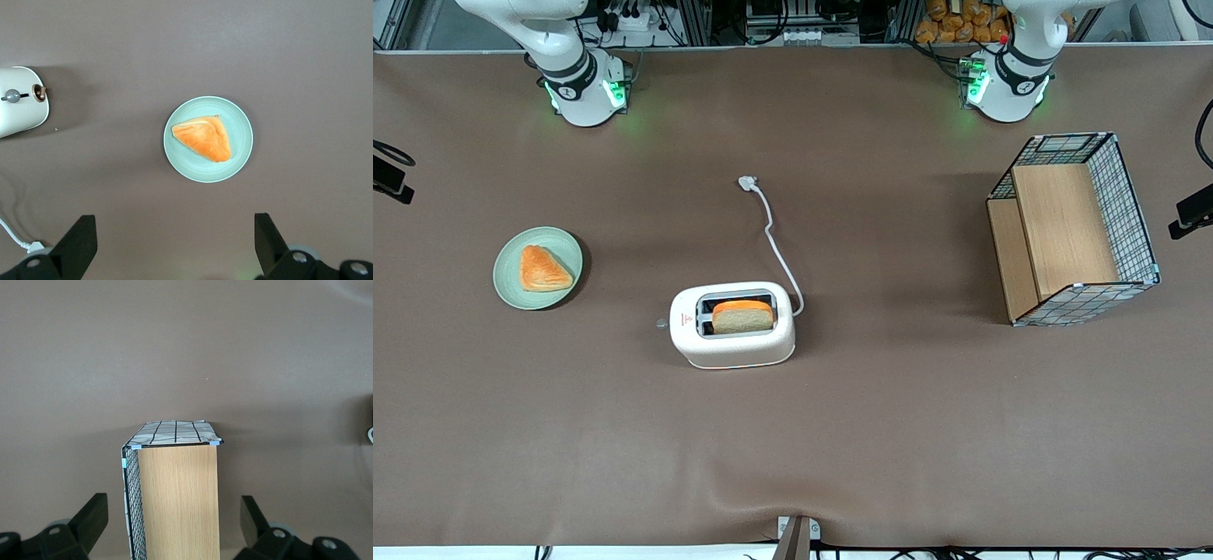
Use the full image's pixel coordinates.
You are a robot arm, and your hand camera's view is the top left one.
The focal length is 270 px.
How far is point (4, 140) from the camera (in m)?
0.624
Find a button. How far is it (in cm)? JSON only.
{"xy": [13, 96], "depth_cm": 46.3}
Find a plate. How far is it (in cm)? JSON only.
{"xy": [241, 154], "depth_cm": 61.7}
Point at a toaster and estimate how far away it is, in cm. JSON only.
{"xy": [3, 108], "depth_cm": 46.1}
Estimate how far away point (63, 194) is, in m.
0.647
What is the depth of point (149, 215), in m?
0.656
